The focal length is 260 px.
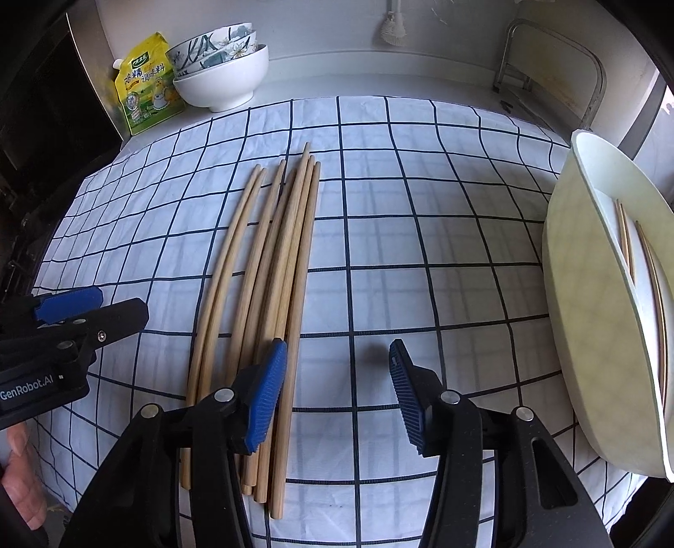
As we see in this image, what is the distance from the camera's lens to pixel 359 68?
0.298m

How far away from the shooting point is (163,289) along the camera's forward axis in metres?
0.150

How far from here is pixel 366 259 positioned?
0.152m

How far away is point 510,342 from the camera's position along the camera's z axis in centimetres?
12.4

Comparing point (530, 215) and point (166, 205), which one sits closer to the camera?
point (530, 215)

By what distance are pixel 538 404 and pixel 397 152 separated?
215 mm

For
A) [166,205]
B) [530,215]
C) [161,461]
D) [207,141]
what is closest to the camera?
[161,461]

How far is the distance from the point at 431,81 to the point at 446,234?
0.325m

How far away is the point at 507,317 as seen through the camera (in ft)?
0.429

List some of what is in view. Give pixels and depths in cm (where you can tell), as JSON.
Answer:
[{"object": "checked cloth", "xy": [421, 252], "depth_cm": 15.2}, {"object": "bowls", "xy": [223, 72]}, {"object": "white tray", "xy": [589, 295]}, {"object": "chopsticks", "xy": [269, 295], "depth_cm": 13.6}]

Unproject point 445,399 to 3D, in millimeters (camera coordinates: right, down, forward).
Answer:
(35, 37, 73)

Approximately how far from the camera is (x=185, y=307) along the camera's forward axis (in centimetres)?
14.4

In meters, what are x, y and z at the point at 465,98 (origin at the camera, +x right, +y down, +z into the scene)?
(0.185, -0.274, 0.268)

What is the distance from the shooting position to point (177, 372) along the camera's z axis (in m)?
0.126

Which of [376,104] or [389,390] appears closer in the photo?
[389,390]

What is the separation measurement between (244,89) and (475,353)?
36.7 cm

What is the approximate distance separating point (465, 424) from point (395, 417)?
0.187ft

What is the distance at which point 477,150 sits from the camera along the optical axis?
198 mm
